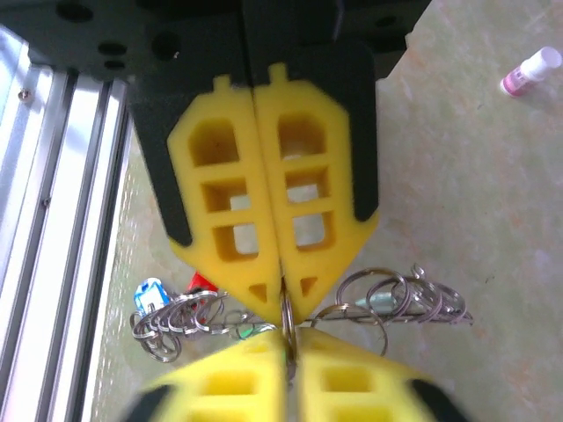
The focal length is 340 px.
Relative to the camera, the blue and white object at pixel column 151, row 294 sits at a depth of 262 mm.
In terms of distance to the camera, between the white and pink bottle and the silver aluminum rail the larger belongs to the white and pink bottle.
